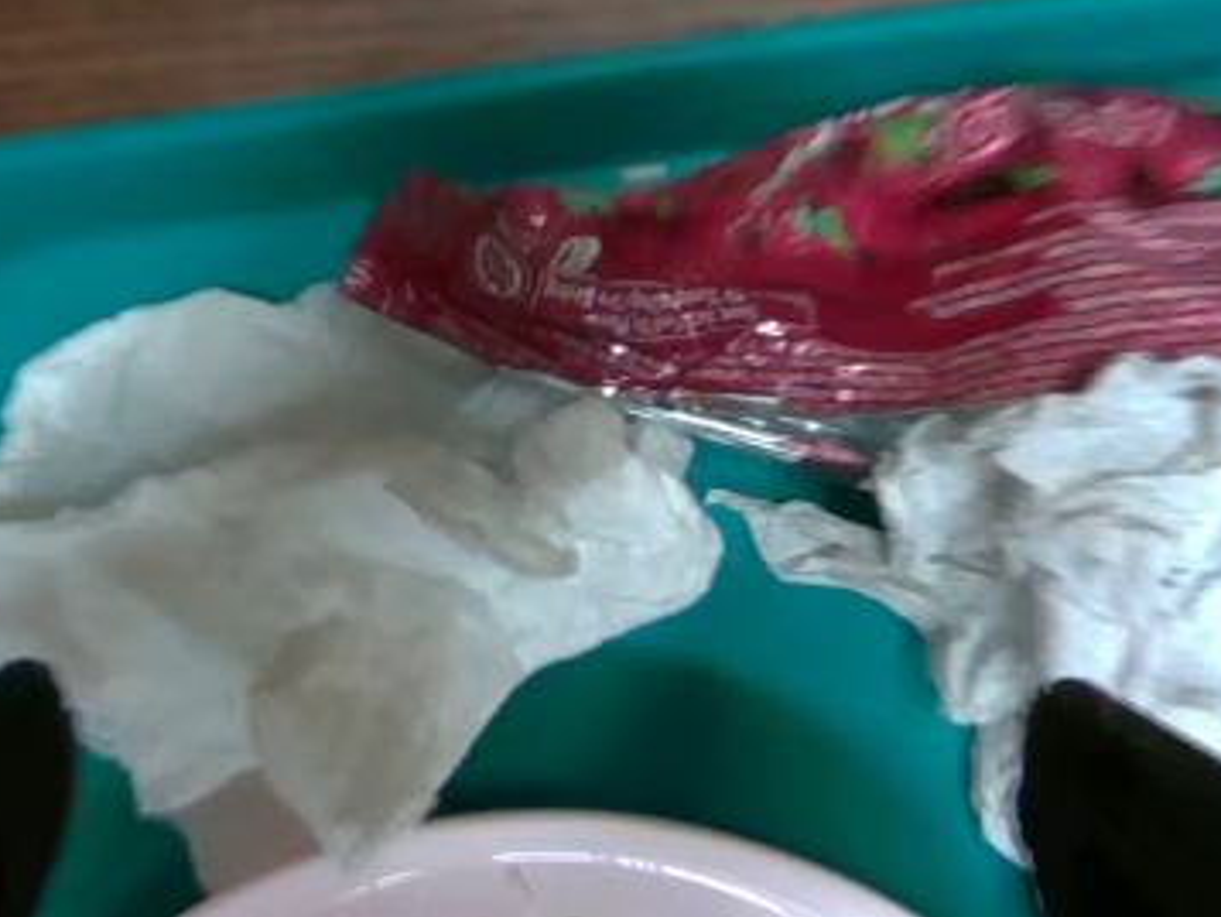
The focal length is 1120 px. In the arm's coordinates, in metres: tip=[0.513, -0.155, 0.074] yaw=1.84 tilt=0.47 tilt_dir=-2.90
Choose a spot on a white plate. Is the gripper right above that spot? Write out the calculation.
White plate: pixel (528, 877)
Spot straight below the gripper: (536, 597)
Error right in the image ≈ -0.001 m
Error up in the image ≈ -0.046 m
Image right, in the arm's axes = (cos(yaw), sin(yaw)) = (cos(1.84), sin(1.84)) = (-0.266, 0.964)
Image up, in the arm's axes = (-sin(yaw), cos(yaw)) = (-0.964, -0.266)
Move = error right * image right + error up * image up = -0.001 * (-0.266, 0.964) + (-0.046) * (-0.964, -0.266) = (0.045, 0.011) m
Goal = tip + move = (0.513, -0.155) + (0.045, 0.011) = (0.558, -0.144) m
Length of the move = sqrt(0.045^2 + 0.011^2) = 0.046 m
Lined up (within 0.02 m)? 0.046 >= 0.02, so no
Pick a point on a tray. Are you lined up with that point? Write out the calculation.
Tray: pixel (747, 723)
Spot straight below the gripper: (536, 597)
Error right in the image ≈ 0.032 m
Error up in the image ≈ -0.026 m
Image right, in the arm's axes = (cos(yaw), sin(yaw)) = (cos(1.84), sin(1.84)) = (-0.266, 0.964)
Image up, in the arm's axes = (-sin(yaw), cos(yaw)) = (-0.964, -0.266)
Move = error right * image right + error up * image up = 0.032 * (-0.266, 0.964) + (-0.026) * (-0.964, -0.266) = (0.017, 0.038) m
Goal = tip + move = (0.513, -0.155) + (0.017, 0.038) = (0.530, -0.117) m
Length of the move = sqrt(0.017^2 + 0.038^2) = 0.042 m
Lined up (within 0.02 m)? 0.042 >= 0.02, so no
